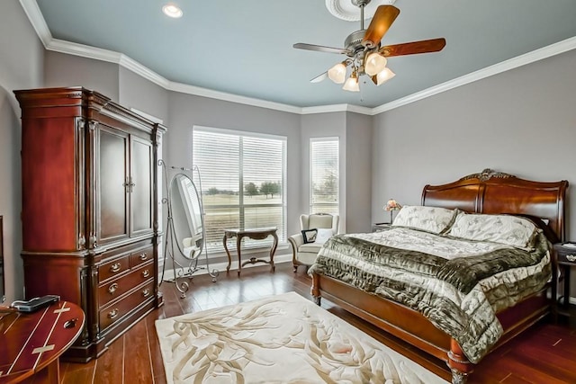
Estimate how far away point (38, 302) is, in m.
1.73
